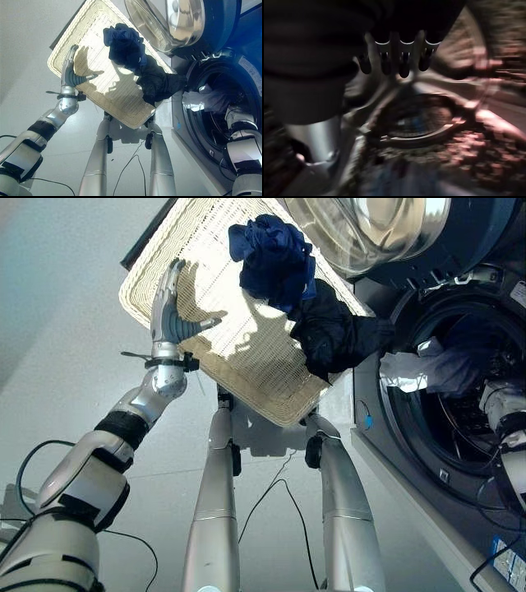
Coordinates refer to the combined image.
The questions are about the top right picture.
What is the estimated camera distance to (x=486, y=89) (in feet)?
1.28

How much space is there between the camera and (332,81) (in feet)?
0.24

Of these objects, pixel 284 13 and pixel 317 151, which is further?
pixel 317 151

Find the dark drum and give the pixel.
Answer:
(427,122)

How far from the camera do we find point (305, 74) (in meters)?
0.07

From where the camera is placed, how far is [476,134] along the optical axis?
385mm

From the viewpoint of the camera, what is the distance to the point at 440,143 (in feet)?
1.42

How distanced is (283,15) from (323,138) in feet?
0.29

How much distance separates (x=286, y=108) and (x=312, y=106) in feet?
0.05

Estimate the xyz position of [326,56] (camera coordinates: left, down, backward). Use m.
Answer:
(0.030, -0.023, -0.062)

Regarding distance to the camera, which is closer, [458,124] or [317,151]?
[317,151]

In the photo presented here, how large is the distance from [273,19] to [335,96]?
50mm

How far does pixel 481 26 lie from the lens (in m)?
0.32

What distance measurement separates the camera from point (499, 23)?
11.95 inches

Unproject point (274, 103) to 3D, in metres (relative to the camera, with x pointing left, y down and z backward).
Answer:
(0.067, -0.001, -0.076)

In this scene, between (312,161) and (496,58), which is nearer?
(312,161)

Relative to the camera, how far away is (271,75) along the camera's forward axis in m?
0.06

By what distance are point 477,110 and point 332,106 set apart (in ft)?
1.46
